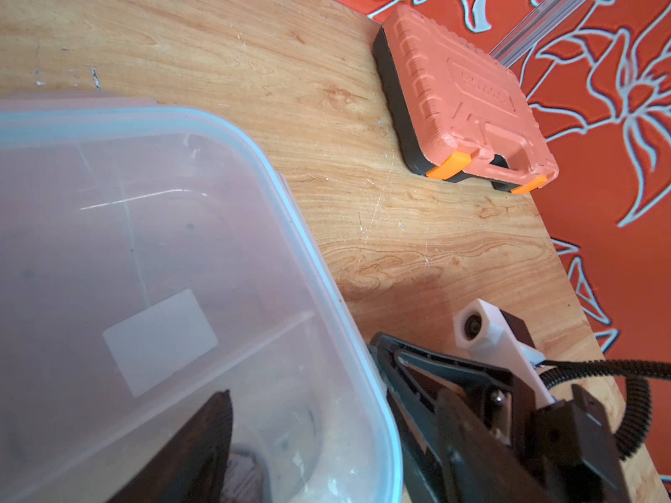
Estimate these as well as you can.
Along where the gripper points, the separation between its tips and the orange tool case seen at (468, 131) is 25 centimeters.
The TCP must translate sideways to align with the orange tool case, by 15 centimeters to the right.
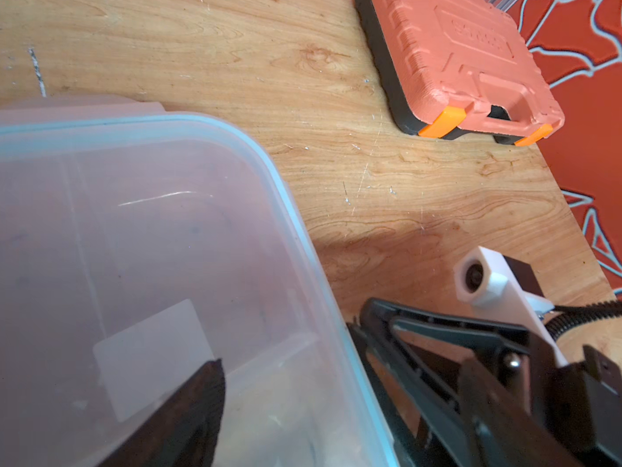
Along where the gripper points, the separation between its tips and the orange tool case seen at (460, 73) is 26 centimeters.
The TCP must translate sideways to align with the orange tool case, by 12 centimeters to the right.
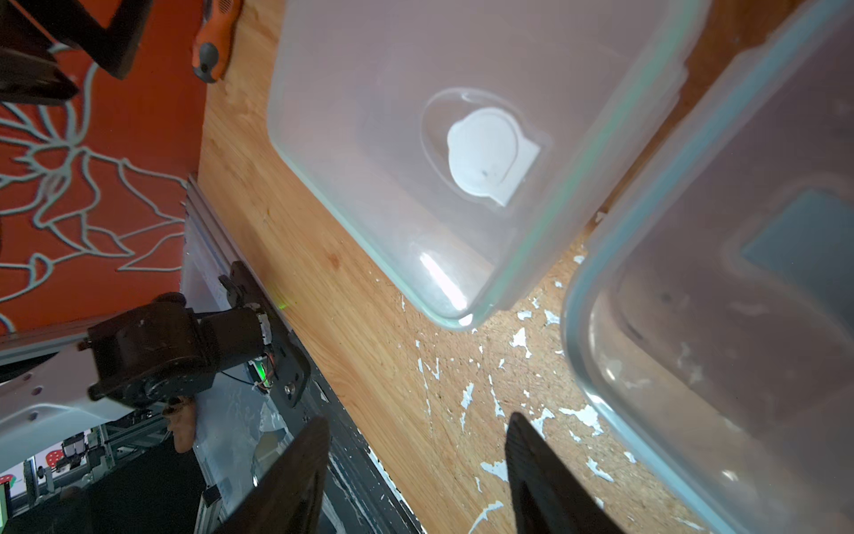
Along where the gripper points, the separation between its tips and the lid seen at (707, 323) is 5 centimeters.
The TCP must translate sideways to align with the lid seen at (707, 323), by 13 centimeters to the right.
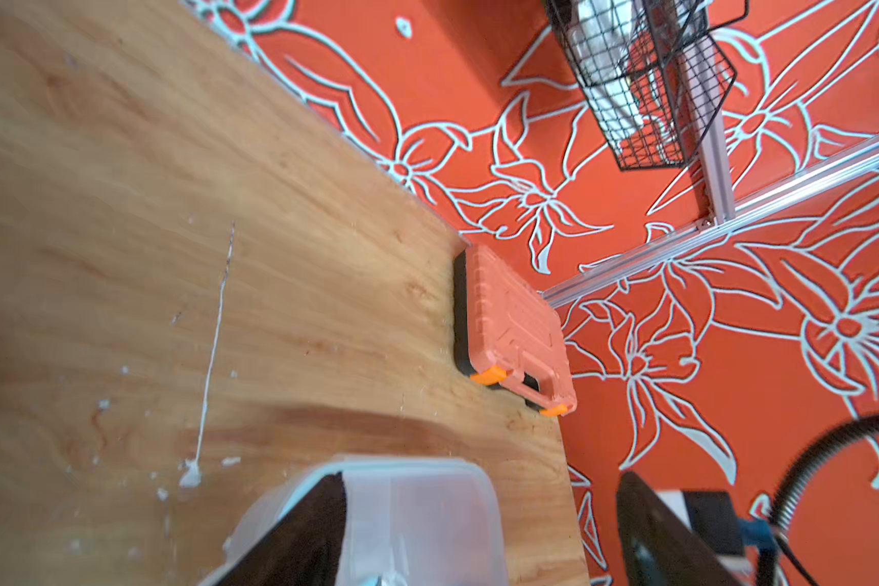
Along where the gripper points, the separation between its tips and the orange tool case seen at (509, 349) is 32 centimeters.
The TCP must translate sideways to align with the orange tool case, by 5 centimeters to the right.
